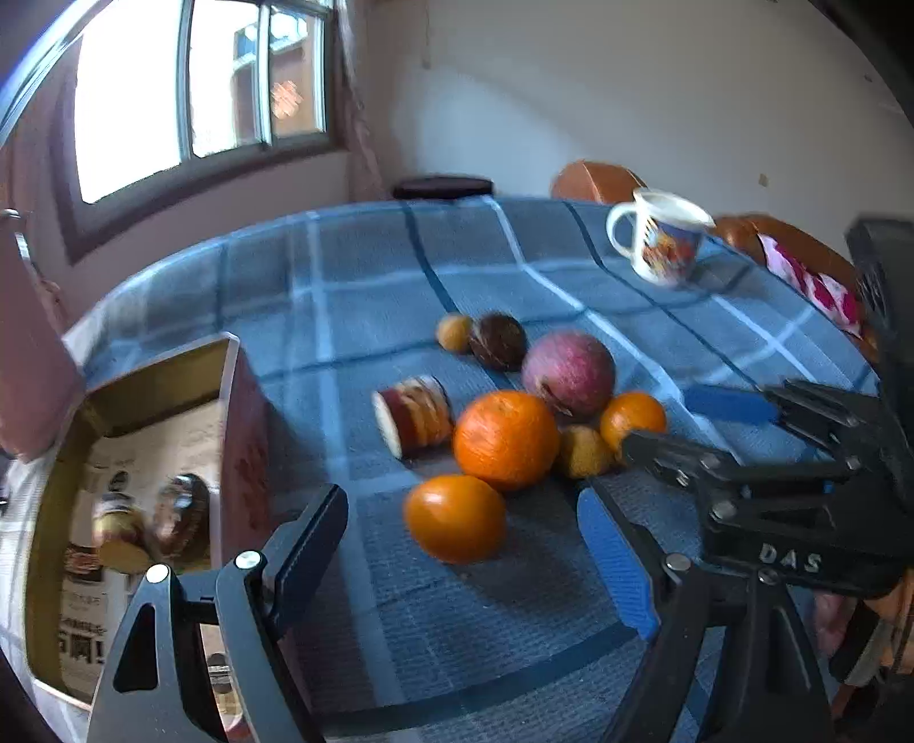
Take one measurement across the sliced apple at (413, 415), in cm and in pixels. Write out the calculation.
Physical span ≈ 3.4 cm
Opposite edges: (401, 381), (426, 447)
Span in the image = √((426 - 401)² + (447 - 381)²) = 71 px
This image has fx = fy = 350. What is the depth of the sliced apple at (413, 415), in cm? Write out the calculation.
Distance from the camera = focal length × physical span / span in the image = 350 × 3.4 / 71 = 16.8 cm
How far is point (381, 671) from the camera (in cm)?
9.7
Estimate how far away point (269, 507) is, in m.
0.145
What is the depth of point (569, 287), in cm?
32.2
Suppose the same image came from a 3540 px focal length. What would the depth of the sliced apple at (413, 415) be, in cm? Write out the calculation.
Distance from the camera = focal length × physical span / span in the image = 3540 × 3.4 / 71 = 169.5 cm
